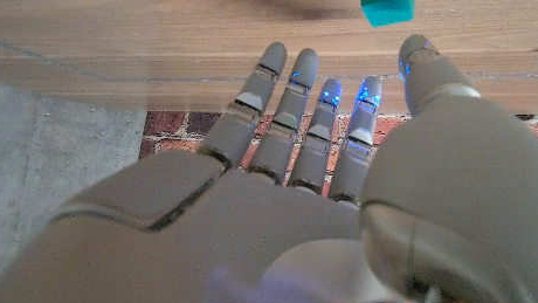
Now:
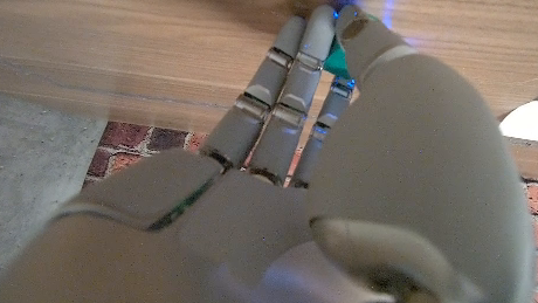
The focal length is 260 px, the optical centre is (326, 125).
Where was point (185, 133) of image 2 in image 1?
[218, 114]
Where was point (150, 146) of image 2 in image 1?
[189, 130]
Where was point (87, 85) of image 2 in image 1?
[129, 76]
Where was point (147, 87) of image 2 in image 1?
[185, 68]
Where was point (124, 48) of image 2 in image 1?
[164, 28]
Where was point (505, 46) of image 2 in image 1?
out of view
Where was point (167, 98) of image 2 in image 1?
[203, 78]
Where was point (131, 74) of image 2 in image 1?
[170, 56]
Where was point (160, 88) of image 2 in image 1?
[197, 67]
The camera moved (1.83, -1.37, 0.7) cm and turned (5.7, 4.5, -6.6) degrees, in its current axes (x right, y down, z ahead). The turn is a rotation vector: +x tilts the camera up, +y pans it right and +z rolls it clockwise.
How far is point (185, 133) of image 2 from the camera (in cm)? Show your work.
Same point in image 1: (218, 114)
Lens distortion: small
Corrected for the turn = (218, 114) rotated by (-5.7, -4.5, 6.6) degrees = (194, 126)
Disparity in x = 194 - 185 = 9 px, too small to triangulate
Depth ≈ 61.2 cm
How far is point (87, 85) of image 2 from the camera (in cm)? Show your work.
Same point in image 1: (129, 76)
Lens distortion: small
Corrected for the turn = (129, 76) rotated by (-5.7, -4.5, 6.6) degrees = (105, 76)
Disparity in x = 105 - 87 = 18 px
Pixels from centre = 105 - 326 = -221 px
Depth = (focal length * move right - pixels from centre * move ahead) / disparity = (260 * 1.83 - (-221) * 0.7) / 18 = (475.8 - (-154.7)) / 18 = 630.5 / 18 = 35.0 cm
